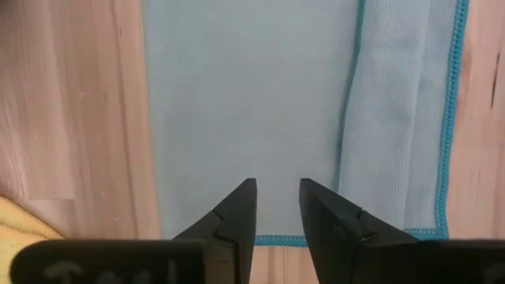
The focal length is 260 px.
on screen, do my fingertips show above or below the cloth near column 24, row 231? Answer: above
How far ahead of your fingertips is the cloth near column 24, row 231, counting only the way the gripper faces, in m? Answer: 0.024 meters
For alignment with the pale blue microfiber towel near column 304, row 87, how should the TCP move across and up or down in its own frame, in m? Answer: right: 0.016 meters, up: 0.036 meters
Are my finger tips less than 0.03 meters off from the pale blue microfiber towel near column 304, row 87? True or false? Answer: false
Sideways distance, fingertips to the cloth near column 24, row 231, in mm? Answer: left: 144 millimeters
